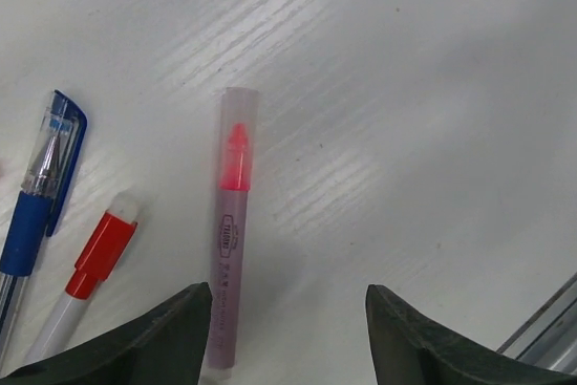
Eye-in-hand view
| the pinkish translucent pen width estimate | 1.2 cm. |
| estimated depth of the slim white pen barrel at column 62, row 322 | 15.1 cm. |
